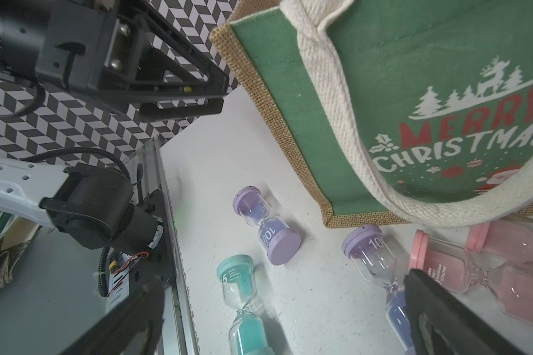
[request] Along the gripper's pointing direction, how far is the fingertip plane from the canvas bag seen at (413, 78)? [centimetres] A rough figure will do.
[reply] 7 centimetres.
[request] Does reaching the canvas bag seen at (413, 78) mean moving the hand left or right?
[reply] right
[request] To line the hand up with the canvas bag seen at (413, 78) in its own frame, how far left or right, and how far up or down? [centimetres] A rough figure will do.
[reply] 7 centimetres to the right, 6 centimetres up.
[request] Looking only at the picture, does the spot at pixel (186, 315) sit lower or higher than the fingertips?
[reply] Lower.
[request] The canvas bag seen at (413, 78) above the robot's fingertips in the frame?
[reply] Yes.
